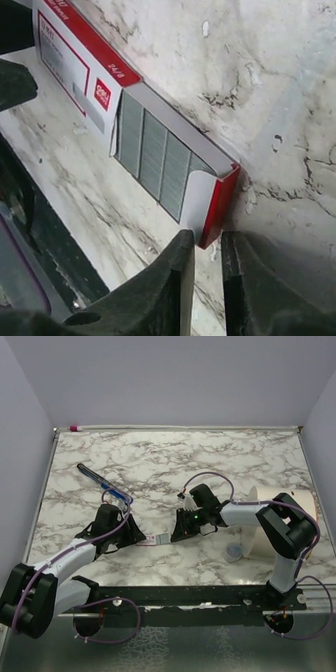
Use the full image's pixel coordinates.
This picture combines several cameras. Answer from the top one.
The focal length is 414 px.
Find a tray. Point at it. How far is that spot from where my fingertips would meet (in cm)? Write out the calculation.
Where the fingertips would meet: at (209, 236), depth ≈ 14.9 cm
Tray: at (207, 203), depth ≈ 13.9 cm
Forward = object depth − fingertip depth = 13.9 − 14.9 = -1.0 cm
Right of the fingertips ≈ 0.0 cm
Down from the fingertips ≈ -1.2 cm
Straight-line distance = √(forward² + right² + down²) = √((-1.0)² + 0.0² + (-1.2)²) = 1.6 cm
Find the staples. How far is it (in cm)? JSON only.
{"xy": [158, 149], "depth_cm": 14.9}
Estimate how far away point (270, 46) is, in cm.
10.8
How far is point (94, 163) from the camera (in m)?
0.22
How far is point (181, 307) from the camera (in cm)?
9.7
